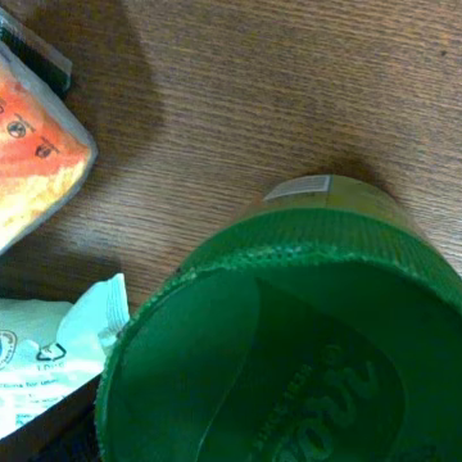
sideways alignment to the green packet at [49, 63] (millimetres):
78 to the left
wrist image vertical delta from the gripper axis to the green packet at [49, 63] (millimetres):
65 up
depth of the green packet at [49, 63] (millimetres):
134
